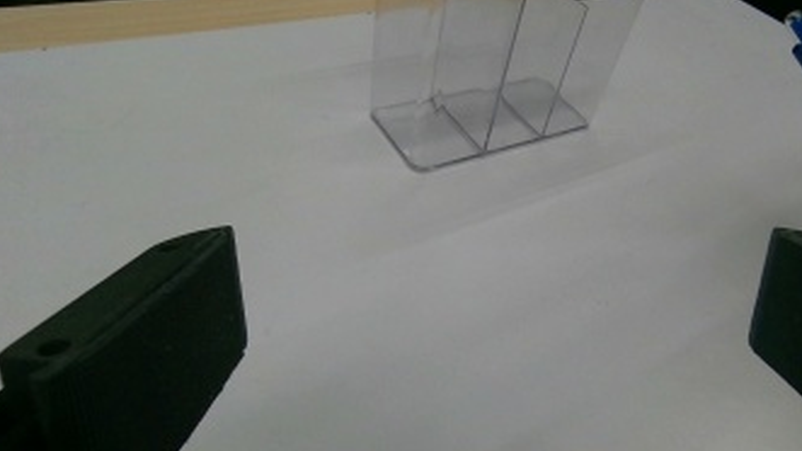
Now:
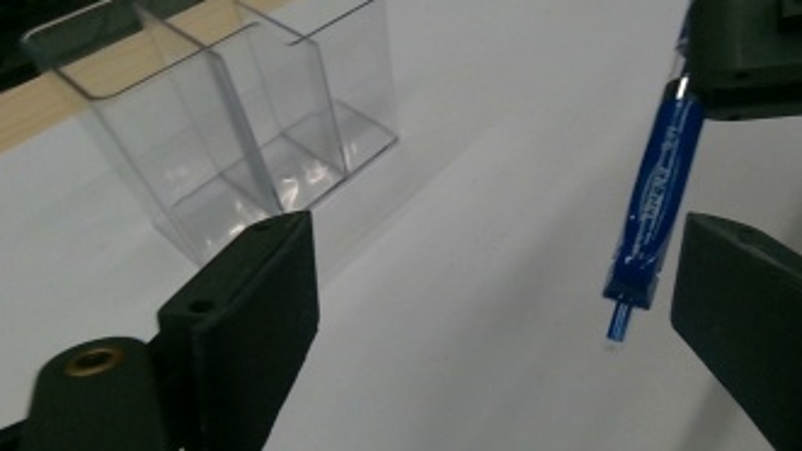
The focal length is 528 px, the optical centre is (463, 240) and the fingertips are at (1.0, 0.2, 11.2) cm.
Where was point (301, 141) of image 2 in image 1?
[510, 99]
